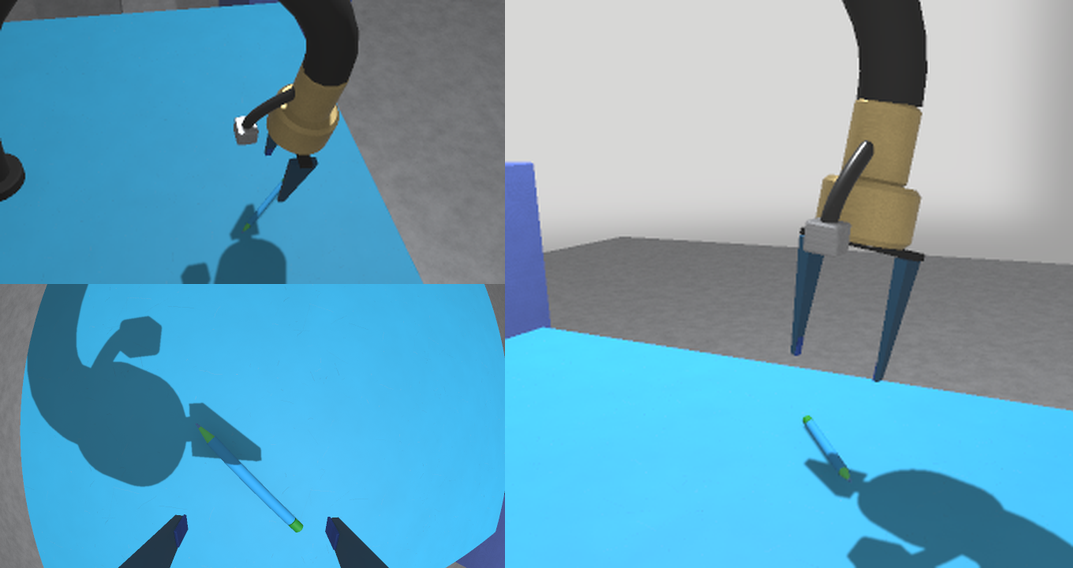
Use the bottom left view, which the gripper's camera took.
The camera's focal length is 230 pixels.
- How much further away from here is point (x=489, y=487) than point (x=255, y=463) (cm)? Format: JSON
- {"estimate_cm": 6.2}
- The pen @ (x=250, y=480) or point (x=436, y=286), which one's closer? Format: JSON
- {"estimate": "pen @ (x=250, y=480)"}
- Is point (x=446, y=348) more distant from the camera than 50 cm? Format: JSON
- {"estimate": false}
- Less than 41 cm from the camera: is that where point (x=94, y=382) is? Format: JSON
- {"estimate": true}
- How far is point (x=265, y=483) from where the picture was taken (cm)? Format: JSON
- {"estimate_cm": 18.7}
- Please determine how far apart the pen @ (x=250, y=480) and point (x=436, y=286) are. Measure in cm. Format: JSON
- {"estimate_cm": 39.5}
